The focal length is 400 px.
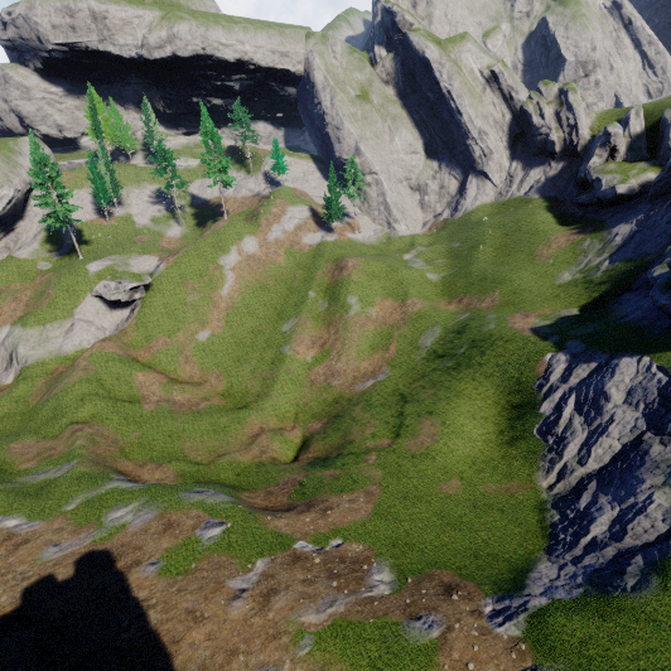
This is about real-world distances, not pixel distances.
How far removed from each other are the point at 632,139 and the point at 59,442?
76.9 metres

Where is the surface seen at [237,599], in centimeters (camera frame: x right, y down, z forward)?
(-477, 1297, 1907)

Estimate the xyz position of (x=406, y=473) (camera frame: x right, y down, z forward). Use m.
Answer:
(5.60, 10.86, 30.74)

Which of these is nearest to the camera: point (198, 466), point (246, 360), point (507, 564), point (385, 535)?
point (507, 564)

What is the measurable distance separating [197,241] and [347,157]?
30.6 meters

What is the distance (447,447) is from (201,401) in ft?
92.5

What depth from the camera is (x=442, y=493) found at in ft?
92.8

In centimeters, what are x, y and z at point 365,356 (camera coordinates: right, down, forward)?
(365, 266, 4878)

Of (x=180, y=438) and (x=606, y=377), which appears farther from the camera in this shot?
(x=180, y=438)

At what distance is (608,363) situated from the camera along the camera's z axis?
30393 millimetres

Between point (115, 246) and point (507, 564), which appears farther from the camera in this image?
point (115, 246)

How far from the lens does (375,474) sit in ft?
102

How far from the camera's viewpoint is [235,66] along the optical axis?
254 ft

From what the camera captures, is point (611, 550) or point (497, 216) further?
point (497, 216)

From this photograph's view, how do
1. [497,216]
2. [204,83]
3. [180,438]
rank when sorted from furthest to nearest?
[204,83] > [497,216] > [180,438]

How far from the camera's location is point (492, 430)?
3358 cm

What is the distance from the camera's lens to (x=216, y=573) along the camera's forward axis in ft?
68.0

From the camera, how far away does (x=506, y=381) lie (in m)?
36.7

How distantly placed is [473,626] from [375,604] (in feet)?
14.8

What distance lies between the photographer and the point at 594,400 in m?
29.2

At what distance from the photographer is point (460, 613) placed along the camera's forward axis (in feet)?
57.8

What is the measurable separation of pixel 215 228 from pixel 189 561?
5425cm

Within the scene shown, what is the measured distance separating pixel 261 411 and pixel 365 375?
40.7 feet
